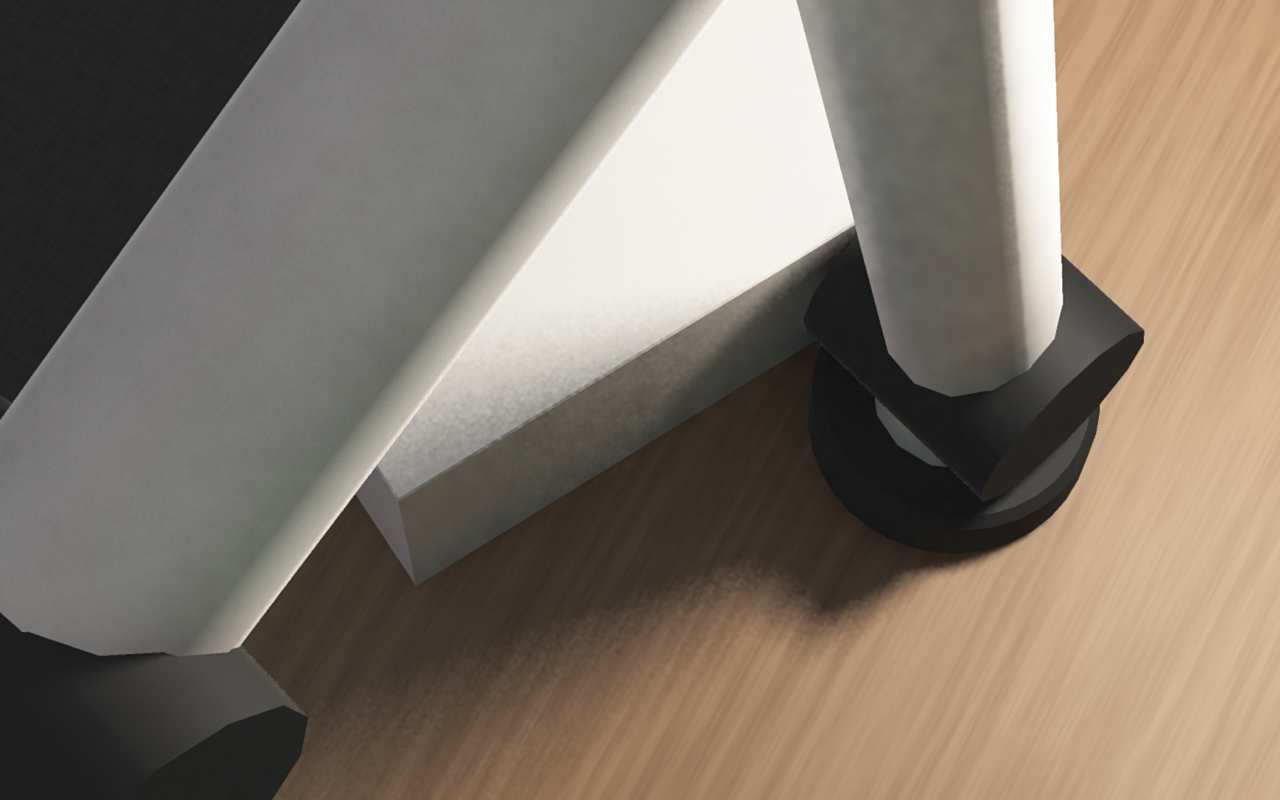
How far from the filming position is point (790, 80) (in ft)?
3.64

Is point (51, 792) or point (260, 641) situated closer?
point (51, 792)

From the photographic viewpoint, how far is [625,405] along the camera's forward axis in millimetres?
1105

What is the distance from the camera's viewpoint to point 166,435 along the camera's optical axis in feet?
1.81

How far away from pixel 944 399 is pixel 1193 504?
157 millimetres

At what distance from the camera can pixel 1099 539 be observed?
1145 millimetres

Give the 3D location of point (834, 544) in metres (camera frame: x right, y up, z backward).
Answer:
(0.075, -0.056, -1.144)

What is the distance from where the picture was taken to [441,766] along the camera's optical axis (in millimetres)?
1111

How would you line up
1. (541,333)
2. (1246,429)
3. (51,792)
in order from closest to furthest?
(51,792) → (541,333) → (1246,429)

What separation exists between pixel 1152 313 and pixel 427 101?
690 mm

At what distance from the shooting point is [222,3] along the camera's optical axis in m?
2.01

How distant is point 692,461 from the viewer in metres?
1.16

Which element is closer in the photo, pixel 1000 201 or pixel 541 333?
pixel 1000 201

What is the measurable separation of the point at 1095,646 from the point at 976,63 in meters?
0.45

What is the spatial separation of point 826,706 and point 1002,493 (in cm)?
10.7

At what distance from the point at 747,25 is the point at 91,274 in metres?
0.91

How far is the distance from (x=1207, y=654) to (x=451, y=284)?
2.102 feet

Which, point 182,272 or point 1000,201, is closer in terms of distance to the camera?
point 182,272

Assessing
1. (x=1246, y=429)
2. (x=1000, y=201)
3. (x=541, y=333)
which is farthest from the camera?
(x=1246, y=429)

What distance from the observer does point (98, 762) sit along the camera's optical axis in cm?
55.2

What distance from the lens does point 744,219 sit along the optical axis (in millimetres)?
1088

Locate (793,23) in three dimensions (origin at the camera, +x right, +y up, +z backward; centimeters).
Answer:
(5.8, 14.1, -111.8)

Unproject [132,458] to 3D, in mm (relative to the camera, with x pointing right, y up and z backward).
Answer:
(-94, -11, -553)
